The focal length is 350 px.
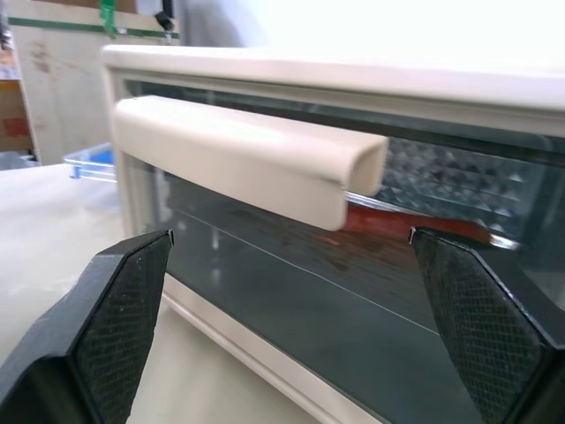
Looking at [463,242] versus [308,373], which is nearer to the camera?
[463,242]

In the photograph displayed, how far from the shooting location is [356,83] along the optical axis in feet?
0.42

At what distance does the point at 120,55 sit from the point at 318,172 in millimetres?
165

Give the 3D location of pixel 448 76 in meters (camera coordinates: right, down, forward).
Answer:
(0.054, -0.043, 0.109)

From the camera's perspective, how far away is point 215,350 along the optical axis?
0.27 metres

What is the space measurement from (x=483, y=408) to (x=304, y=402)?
0.462 ft

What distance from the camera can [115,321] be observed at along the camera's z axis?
66 millimetres

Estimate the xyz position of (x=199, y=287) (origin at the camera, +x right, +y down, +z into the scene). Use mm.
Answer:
(-57, 56, 258)

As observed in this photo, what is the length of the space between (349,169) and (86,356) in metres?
0.09

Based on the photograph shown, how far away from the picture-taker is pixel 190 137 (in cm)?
16.0

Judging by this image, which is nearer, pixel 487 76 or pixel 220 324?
pixel 487 76

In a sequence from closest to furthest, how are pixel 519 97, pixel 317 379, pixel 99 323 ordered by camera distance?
1. pixel 99 323
2. pixel 519 97
3. pixel 317 379

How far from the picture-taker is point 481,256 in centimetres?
7.2

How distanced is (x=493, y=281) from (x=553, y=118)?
67mm

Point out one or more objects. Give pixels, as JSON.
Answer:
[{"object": "red-orange sausage", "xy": [416, 221]}, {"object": "sausage tray", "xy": [388, 221]}]

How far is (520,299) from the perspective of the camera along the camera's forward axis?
0.06 metres

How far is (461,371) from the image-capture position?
76mm

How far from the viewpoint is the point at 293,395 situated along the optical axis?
0.19m
